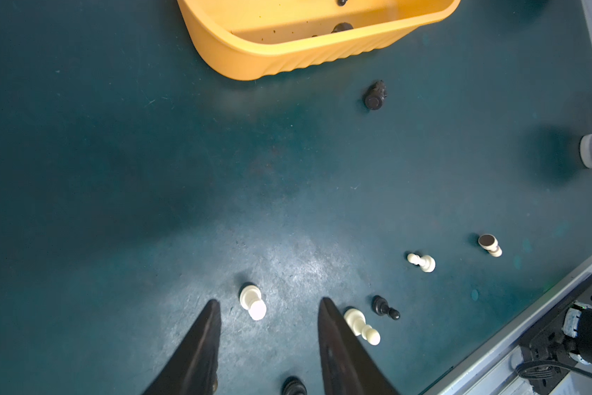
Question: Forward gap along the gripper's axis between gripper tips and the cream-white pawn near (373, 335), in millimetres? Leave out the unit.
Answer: 57

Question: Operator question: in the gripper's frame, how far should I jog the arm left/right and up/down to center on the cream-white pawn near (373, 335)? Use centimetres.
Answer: right: 8.5, down: 10.0

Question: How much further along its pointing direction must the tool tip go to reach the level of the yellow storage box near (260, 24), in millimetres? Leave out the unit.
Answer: 179

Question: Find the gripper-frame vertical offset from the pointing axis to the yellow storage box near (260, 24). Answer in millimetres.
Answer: up: 111

